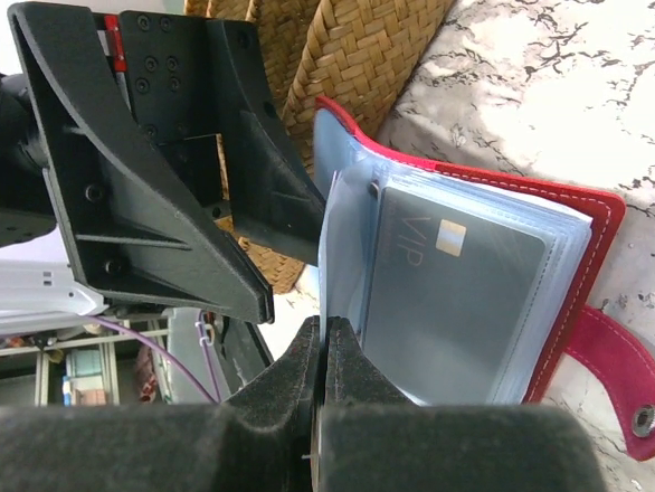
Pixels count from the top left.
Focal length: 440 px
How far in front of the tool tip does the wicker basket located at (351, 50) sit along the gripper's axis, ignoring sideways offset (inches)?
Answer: 4.8 in
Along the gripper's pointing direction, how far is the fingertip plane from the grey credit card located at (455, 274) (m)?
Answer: 0.009 m
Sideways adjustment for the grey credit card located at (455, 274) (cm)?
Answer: 4.0 cm to the right
